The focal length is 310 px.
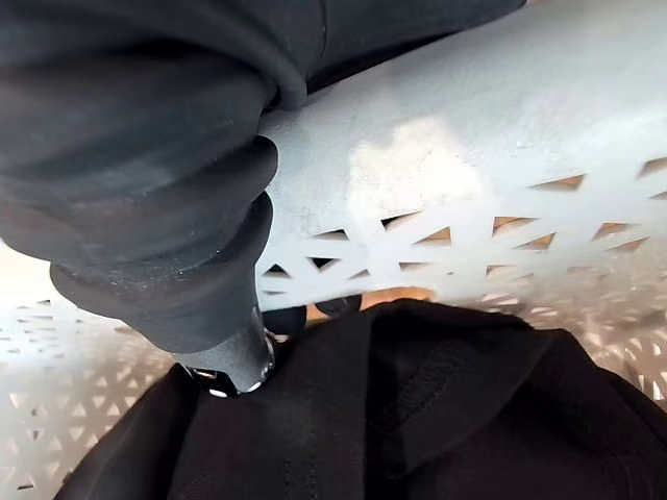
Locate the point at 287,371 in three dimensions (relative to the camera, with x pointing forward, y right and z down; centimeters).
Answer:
(10.0, -1.2, 3.4)

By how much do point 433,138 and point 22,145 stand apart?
0.215ft

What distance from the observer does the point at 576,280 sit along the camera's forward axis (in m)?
0.114

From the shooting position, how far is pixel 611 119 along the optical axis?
0.206 feet

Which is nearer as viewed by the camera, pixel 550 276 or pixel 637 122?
pixel 637 122

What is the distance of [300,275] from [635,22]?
0.088 meters

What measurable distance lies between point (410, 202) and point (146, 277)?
5.8 centimetres

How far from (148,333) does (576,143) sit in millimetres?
99

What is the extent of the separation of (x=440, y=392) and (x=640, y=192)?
0.072 m

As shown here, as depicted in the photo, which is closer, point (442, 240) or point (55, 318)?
point (442, 240)

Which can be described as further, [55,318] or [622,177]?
[55,318]

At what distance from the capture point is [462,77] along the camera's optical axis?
5.8cm

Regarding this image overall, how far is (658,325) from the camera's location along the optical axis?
16.3 cm

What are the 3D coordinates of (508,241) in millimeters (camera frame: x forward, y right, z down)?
(85, 50, -6)

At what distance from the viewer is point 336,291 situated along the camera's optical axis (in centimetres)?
10.5

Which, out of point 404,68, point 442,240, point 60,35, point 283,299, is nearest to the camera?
point 60,35

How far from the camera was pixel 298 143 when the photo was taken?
6.6 cm

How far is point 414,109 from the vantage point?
62 mm

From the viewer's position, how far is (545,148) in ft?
0.216

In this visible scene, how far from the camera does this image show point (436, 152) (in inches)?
2.61

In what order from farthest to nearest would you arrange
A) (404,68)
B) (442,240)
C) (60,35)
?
(442,240), (404,68), (60,35)

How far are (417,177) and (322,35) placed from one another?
0.108ft

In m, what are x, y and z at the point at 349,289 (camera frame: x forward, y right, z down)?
(0.104, 0.008, 0.008)
